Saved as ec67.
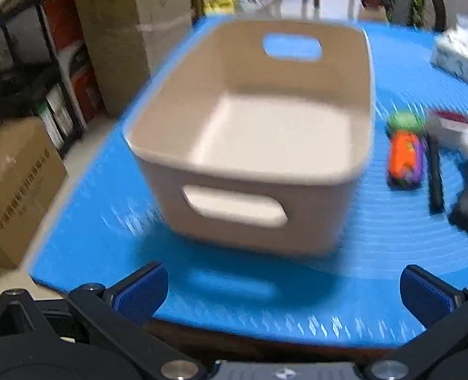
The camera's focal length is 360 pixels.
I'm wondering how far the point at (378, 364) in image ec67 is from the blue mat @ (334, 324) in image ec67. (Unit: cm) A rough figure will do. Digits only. 24
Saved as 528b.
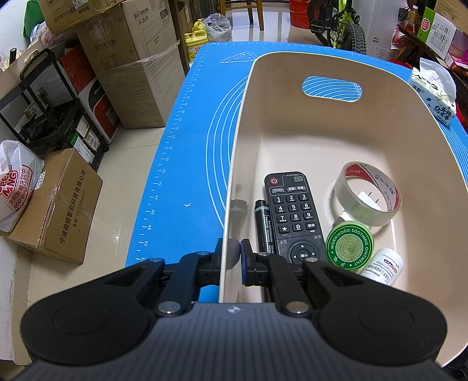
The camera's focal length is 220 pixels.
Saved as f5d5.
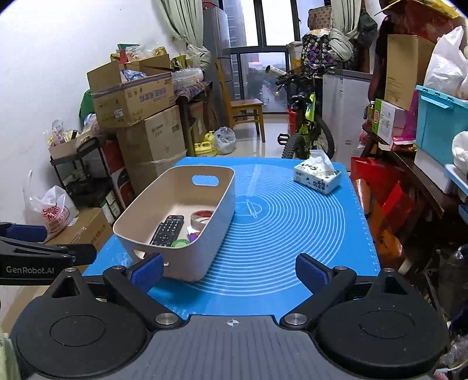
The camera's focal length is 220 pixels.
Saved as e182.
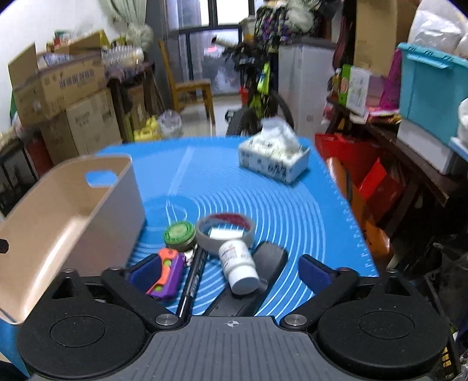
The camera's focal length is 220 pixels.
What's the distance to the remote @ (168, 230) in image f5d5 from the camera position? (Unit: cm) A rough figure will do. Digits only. 53
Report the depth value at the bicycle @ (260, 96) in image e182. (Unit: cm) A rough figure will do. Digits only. 96
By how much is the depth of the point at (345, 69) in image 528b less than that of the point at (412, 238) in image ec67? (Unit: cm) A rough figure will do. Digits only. 12
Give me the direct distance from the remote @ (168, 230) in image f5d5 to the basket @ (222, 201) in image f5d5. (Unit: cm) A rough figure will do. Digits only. 17
